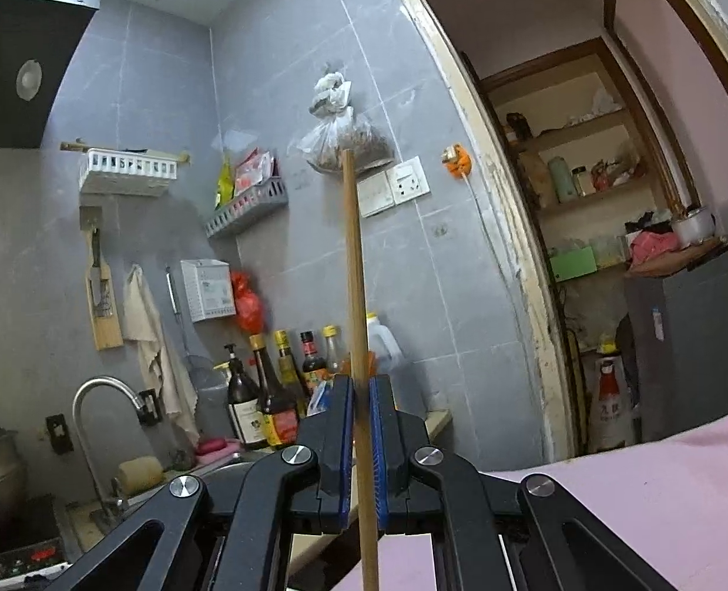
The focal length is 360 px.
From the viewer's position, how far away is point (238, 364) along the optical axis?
0.818 meters

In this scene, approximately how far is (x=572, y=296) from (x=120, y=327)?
193.3cm

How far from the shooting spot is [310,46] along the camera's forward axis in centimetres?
84.4

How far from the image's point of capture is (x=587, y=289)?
1.633 meters

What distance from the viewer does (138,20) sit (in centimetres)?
81.9

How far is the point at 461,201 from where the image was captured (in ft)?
2.272

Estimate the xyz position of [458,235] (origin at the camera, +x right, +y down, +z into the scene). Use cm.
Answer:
(18.9, -12.0, 70.3)

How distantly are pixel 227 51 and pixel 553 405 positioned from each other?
1478 mm

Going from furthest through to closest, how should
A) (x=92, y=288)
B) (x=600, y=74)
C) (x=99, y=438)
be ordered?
1. (x=600, y=74)
2. (x=92, y=288)
3. (x=99, y=438)

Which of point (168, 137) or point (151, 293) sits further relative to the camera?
point (168, 137)

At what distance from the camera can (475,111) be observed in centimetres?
65.7

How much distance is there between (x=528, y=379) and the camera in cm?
65.1

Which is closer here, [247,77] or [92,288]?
[92,288]

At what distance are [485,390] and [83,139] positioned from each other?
3.748 feet

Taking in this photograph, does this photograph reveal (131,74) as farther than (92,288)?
Yes

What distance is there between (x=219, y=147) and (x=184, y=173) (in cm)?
19.2

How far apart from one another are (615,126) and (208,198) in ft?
6.603

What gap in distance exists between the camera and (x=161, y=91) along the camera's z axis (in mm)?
890

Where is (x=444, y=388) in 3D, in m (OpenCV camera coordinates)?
(0.172, 0.199, 0.743)

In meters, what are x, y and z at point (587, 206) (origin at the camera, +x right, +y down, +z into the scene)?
(1.184, -0.464, 1.606)

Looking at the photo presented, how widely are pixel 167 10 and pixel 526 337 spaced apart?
1.634 m

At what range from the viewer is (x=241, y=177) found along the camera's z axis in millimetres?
909

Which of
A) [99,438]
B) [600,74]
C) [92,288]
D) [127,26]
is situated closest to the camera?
[99,438]
